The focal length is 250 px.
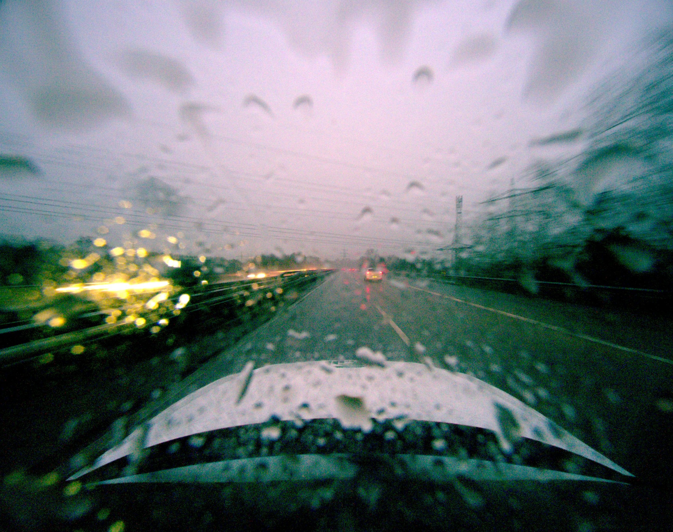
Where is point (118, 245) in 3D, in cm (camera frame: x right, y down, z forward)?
(-401, -33, 454)

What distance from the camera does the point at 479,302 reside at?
10109mm

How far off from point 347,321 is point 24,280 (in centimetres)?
2223

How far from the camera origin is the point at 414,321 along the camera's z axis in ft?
23.0

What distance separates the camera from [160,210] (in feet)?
15.7

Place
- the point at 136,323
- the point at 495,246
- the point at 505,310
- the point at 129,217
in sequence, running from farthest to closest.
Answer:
the point at 495,246 → the point at 505,310 → the point at 136,323 → the point at 129,217

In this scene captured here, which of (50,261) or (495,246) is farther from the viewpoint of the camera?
(495,246)

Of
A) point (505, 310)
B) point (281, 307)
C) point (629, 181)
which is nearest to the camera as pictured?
point (505, 310)

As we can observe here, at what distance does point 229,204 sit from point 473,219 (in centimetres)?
2744

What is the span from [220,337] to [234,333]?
36cm

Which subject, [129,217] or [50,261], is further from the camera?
[50,261]

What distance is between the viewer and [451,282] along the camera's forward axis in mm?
22533

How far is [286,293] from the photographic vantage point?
1371cm

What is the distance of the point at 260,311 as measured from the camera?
8.95m

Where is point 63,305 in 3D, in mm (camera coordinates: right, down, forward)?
(-4472, 649, 4059)

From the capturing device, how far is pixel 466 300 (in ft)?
35.0

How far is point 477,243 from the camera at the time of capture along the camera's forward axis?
2831 centimetres

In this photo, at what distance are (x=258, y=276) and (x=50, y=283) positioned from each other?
17640 millimetres

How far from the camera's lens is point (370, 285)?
82.4 feet

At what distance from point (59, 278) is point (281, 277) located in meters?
15.9

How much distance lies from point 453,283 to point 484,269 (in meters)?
5.57

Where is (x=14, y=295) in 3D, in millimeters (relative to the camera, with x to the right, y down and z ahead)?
(-19960, 1879, 15391)

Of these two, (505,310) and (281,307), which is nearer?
(505,310)
